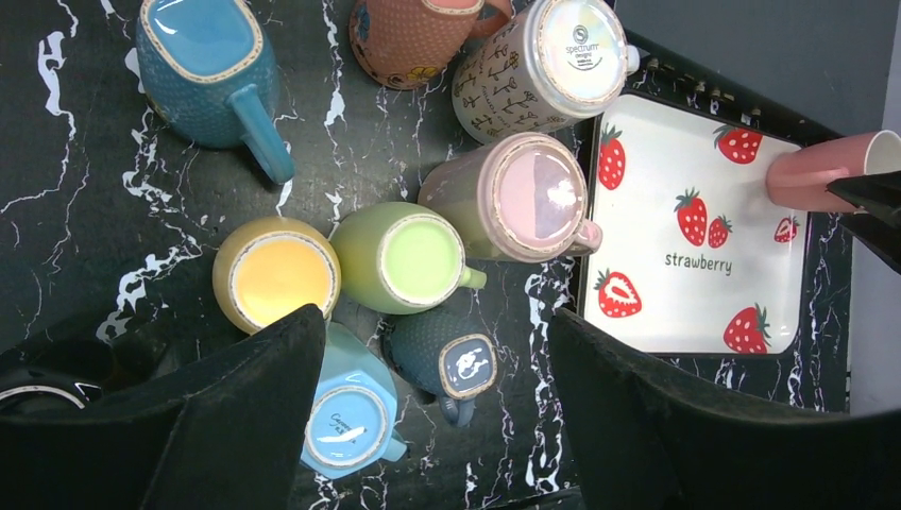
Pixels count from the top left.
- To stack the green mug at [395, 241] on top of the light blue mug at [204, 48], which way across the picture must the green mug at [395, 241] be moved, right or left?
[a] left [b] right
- [a] left
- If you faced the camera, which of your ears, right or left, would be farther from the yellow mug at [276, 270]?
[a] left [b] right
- [a] left
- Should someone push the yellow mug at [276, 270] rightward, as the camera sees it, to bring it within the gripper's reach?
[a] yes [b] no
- [a] yes
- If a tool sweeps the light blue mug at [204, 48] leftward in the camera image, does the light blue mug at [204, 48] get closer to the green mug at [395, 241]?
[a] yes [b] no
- [b] no
